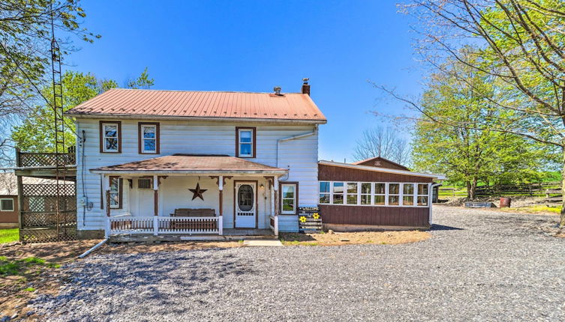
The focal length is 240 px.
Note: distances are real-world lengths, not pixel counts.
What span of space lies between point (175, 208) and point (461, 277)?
10.8 metres

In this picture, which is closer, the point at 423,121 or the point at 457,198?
the point at 423,121

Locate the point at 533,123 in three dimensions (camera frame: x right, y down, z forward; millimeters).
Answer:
(20191, -3044, 19625)

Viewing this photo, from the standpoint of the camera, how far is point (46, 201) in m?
11.2

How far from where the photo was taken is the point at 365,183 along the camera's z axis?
1241cm

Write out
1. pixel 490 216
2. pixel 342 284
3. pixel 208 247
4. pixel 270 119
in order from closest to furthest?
pixel 342 284
pixel 208 247
pixel 270 119
pixel 490 216

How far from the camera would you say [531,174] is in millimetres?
22031

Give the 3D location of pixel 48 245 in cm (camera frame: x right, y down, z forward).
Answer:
(-968, 352, 1010)

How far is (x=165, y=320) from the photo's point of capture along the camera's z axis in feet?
13.4

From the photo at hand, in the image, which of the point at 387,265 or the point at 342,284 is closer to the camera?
the point at 342,284

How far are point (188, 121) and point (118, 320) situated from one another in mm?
8816

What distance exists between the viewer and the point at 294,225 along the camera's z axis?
11.8 meters

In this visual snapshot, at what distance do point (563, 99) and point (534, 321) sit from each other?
1253cm

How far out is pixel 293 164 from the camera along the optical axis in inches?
469

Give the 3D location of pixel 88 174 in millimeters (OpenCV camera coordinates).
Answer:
(-8638, 584, 10859)

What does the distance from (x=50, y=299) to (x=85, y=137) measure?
8.08 m

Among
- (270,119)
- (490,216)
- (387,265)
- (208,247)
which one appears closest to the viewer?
(387,265)

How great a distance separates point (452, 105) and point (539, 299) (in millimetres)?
23876

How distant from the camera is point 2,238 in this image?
15094mm

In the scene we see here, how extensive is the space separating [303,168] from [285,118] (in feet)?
8.47

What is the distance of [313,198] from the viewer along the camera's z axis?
12031 mm

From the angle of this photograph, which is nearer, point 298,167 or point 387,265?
point 387,265

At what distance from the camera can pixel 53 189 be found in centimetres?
1134
